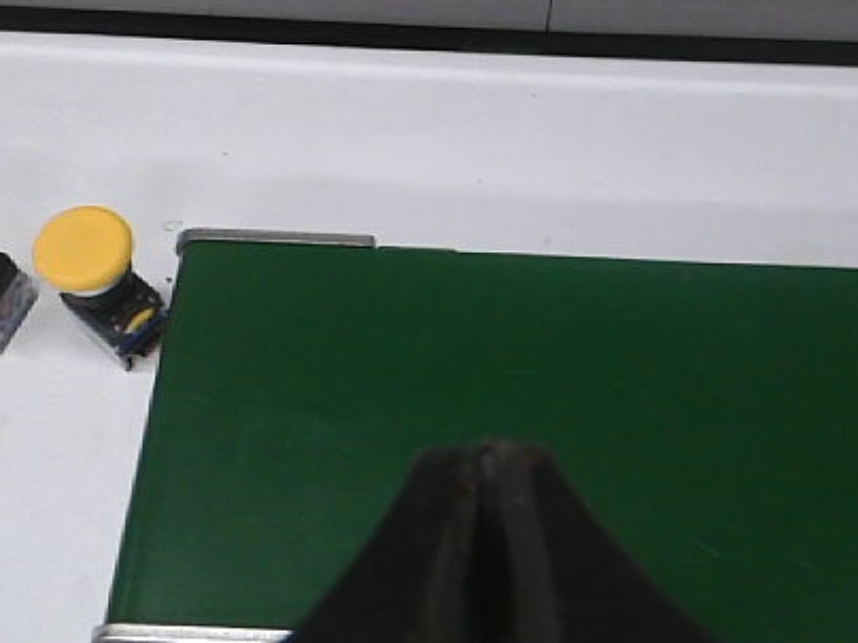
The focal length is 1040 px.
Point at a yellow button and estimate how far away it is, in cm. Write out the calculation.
Pixel: (81, 249)
Endpoints: (35, 249), (130, 249)
Size in the image = 130 - 35 = 95 px
Real size ≈ 3.6 cm
Distance from the camera = focal length · real size / size in the image = 1040 · 3.6 / 95 = 39.4 cm
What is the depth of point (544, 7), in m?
0.536
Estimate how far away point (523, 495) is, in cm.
10.3
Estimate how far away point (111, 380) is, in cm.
45.8
